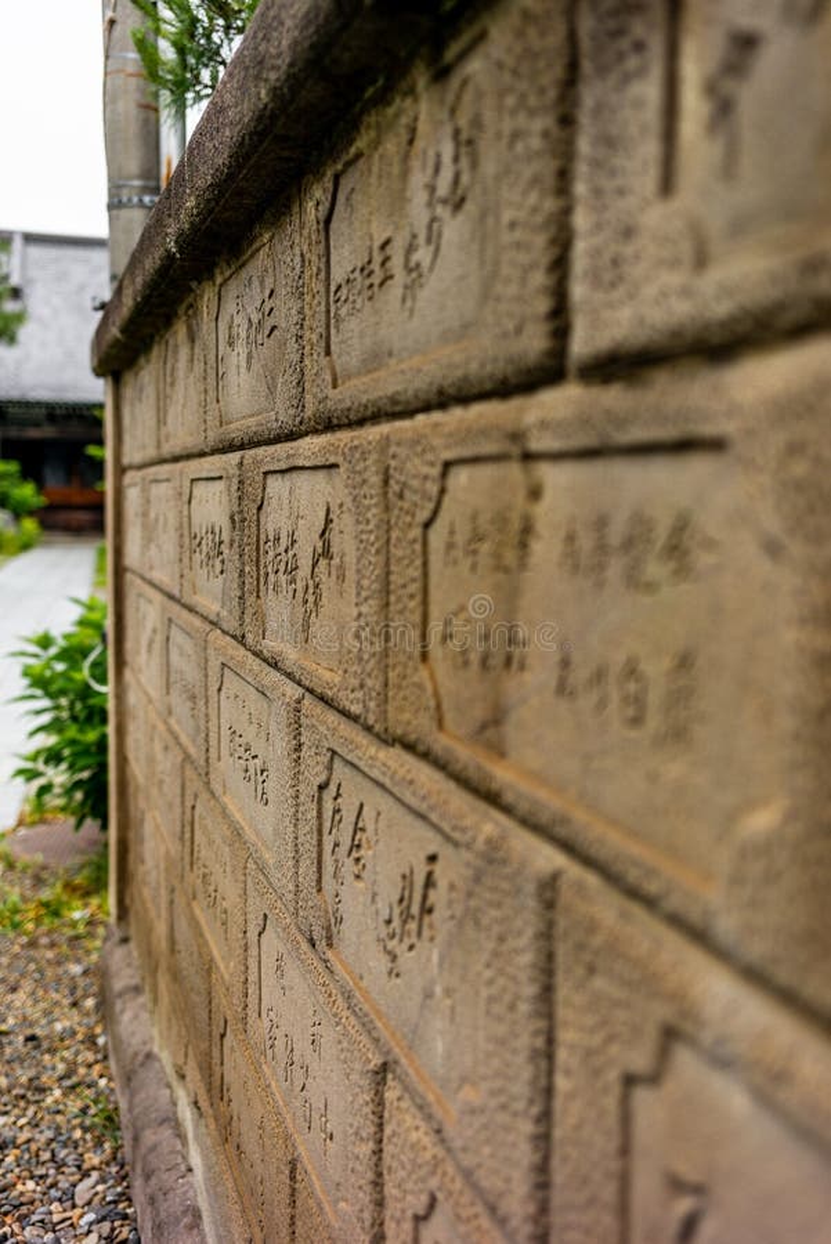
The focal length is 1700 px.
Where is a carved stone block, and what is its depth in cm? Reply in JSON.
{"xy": [320, 566], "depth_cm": 181.6}
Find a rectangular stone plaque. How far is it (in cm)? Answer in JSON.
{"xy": [604, 637], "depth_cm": 122.1}
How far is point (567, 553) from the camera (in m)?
1.26
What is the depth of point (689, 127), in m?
1.13
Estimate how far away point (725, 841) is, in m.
1.12
